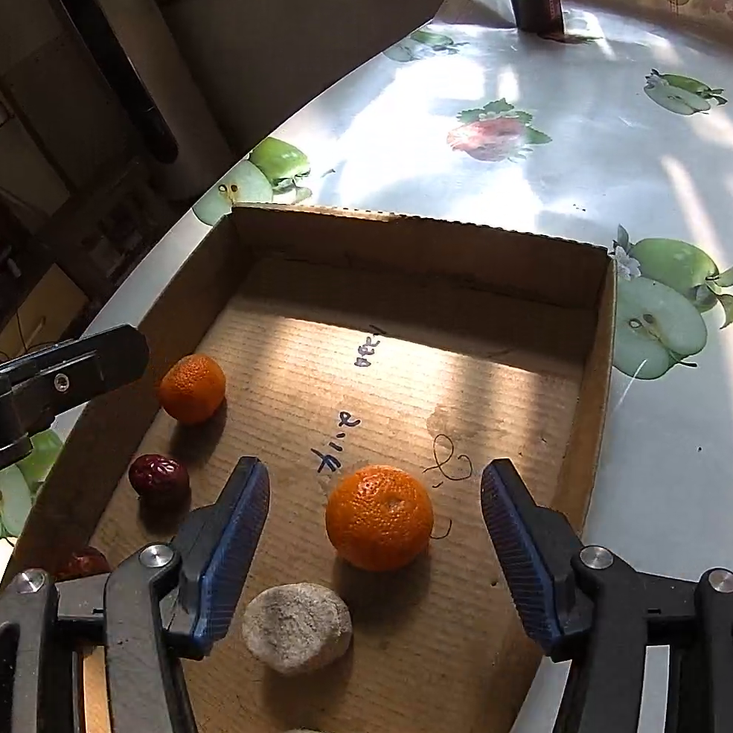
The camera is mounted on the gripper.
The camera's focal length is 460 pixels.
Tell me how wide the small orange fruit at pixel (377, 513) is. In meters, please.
0.034

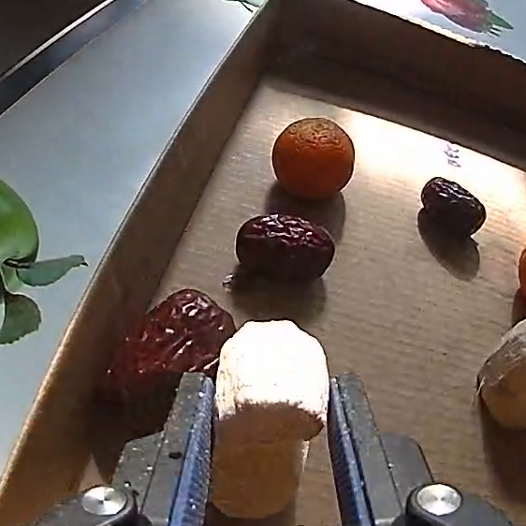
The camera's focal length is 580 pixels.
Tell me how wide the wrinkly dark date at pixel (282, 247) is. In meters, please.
0.021

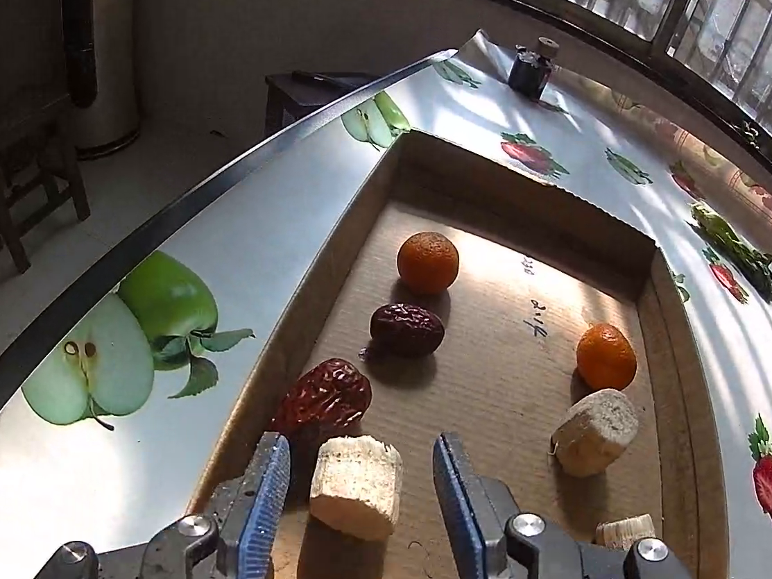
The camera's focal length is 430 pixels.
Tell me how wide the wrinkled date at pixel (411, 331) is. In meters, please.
0.022

